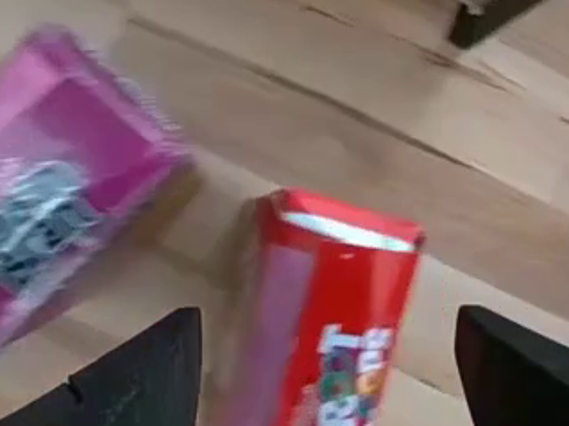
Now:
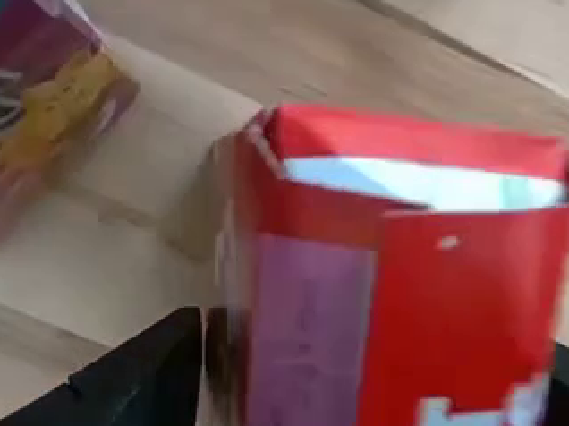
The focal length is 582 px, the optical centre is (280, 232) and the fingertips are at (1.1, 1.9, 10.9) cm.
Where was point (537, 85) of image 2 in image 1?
[483, 173]
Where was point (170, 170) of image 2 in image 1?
[218, 230]
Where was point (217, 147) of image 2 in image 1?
[247, 204]
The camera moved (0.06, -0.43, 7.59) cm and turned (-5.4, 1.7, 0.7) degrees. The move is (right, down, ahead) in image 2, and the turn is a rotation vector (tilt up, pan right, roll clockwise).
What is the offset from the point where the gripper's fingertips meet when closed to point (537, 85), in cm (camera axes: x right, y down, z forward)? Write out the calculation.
Same point in image 1: (483, 173)
Lens distortion: small
Without the rotation = (483, 173) rotated by (5.4, -1.7, -0.7) degrees = (465, 115)
Disparity in x = 465 − 537 = -72 px
Pixels from centre = 465 − 280 = 185 px
Depth = (focal length × move right − pixels from centre × move ahead) ÷ disparity = (582 × 0.06 − 185 × 7.59) ÷ (-72) = (34.92 − 1404.15) ÷ (-72) = -1369.23 ÷ (-72) = 19.0 cm
Right of the camera = (x − centre x) × depth ÷ focal length = (537 − 280) × 19.0 ÷ 582 = 8.4 cm
Down from the camera = (y − centre y) × depth ÷ focal length = (85 − 232) × 19.0 ÷ 582 = -4.8 cm
From the fingertips = (right, down, depth) − fingertips = (8.4, -4.8, 19.0) − (1.1, 1.9, 10.9) = (7.3, -6.7, 8.1) cm
Between the fingers? no
